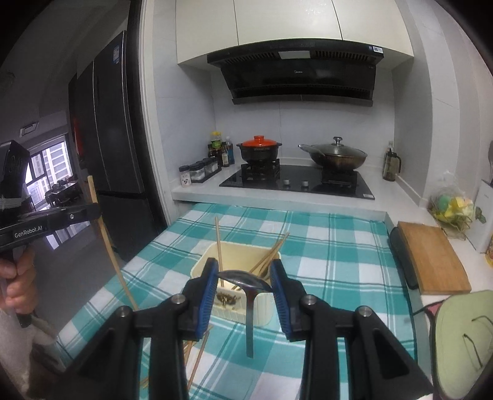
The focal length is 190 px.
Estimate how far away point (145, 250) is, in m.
0.613
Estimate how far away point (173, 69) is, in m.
0.766
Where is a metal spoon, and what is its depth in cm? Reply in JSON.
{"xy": [252, 285], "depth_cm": 11.4}
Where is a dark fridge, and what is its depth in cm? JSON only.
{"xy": [115, 153], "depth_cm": 93.3}
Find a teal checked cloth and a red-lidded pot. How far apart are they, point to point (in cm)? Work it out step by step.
Teal checked cloth: pixel (341, 258), depth ~ 49.6 cm
Red-lidded pot: pixel (261, 149), depth ~ 92.1 cm
Offset in the image plane ~ 50.0 cm
Depth offset = 92.1 - 49.6 = 42.5 cm
Total distance = sqrt(offset in the image plane**2 + depth offset**2) = sqrt(50.0**2 + 42.5**2) = 65.6 cm
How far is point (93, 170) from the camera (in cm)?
115.5
